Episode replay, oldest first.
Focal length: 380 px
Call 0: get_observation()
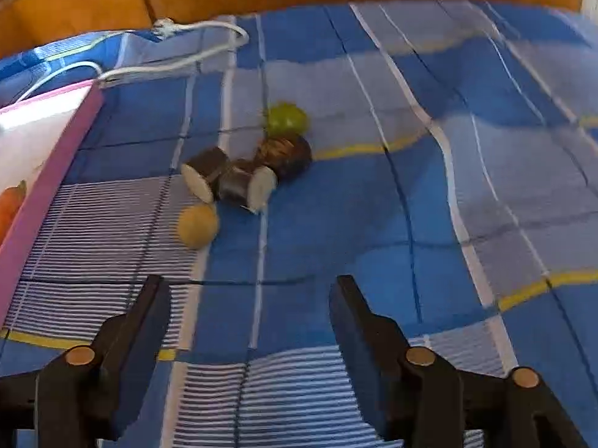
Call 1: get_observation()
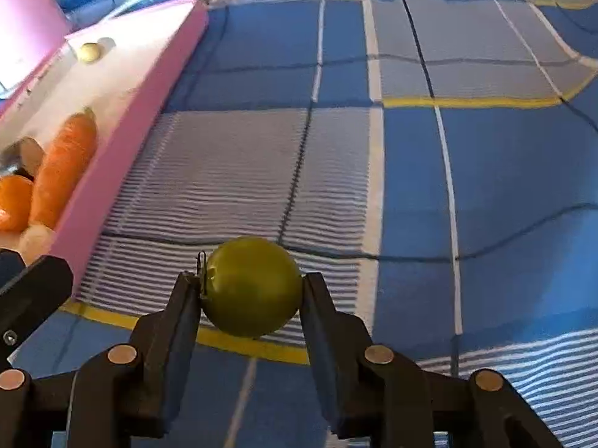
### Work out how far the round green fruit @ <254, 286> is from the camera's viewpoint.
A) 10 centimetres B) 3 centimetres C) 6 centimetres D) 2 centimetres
A) 10 centimetres

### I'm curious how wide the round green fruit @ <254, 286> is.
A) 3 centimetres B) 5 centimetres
A) 3 centimetres

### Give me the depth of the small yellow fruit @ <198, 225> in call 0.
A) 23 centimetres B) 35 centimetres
A) 23 centimetres

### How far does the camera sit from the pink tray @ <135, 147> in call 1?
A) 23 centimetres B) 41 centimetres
A) 23 centimetres

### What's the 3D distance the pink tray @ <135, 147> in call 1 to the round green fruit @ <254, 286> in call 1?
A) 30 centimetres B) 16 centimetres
B) 16 centimetres

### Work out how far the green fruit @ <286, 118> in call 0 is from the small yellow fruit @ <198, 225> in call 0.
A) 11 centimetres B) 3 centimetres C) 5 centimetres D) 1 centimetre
A) 11 centimetres

